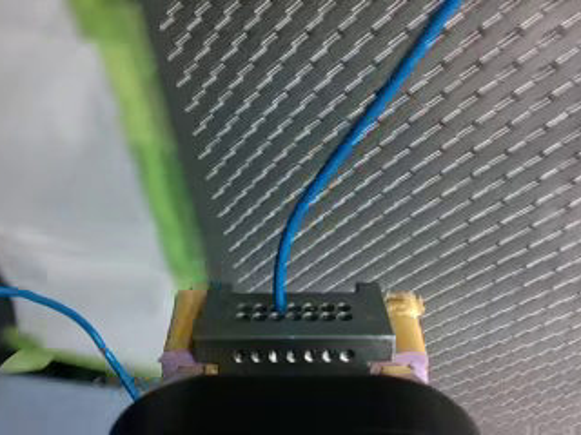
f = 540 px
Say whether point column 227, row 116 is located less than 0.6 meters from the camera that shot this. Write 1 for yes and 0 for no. 1
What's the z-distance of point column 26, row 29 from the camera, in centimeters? The camera sees point column 26, row 29 at a depth of 39.8 centimeters.
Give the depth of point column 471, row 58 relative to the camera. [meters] From the lens, point column 471, row 58 is about 0.319 meters away.
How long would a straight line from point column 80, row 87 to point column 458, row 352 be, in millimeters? Point column 80, row 87 and point column 458, row 352 sit about 383 millimeters from each other.
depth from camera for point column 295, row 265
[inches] Point column 295, row 265 is at a depth of 18.6 inches.
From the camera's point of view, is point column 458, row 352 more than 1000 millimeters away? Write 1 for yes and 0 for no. 0
